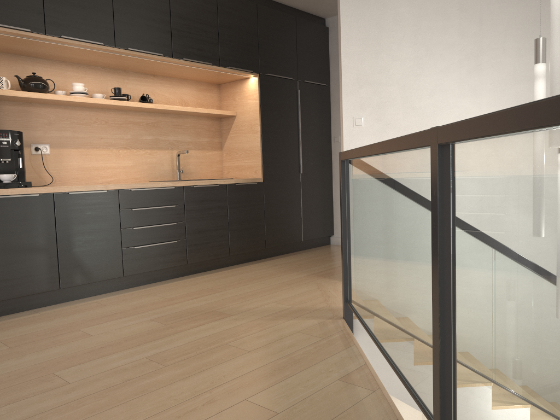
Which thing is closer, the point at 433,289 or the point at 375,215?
the point at 433,289

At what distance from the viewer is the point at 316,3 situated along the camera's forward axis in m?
5.21

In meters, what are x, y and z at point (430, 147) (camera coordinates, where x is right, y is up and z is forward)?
(0.42, 0.17, 1.37)

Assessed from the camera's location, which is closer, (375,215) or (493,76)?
(375,215)

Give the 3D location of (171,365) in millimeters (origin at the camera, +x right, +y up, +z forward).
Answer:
(-513, -736, 2294)

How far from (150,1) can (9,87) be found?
4.21ft

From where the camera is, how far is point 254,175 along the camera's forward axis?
503cm

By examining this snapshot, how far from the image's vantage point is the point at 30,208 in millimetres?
3312

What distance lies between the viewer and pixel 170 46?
4108mm

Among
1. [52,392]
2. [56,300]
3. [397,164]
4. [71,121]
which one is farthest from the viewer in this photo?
[71,121]

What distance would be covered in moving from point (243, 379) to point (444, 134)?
1.39m

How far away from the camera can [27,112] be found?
3.83 meters

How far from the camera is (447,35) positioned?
12.4 ft

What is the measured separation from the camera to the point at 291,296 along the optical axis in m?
3.50

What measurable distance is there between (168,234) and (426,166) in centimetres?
303

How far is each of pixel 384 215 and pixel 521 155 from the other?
1048 millimetres

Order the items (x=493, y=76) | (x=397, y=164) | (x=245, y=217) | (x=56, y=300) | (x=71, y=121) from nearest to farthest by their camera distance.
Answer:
(x=397, y=164), (x=56, y=300), (x=493, y=76), (x=71, y=121), (x=245, y=217)

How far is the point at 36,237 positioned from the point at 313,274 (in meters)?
2.18

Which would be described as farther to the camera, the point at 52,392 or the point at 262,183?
the point at 262,183

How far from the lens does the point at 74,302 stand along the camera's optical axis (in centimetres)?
355

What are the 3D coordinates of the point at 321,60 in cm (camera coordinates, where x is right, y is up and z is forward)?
(48, 173, 564)

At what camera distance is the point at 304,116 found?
5444 mm

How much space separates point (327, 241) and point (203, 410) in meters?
4.18
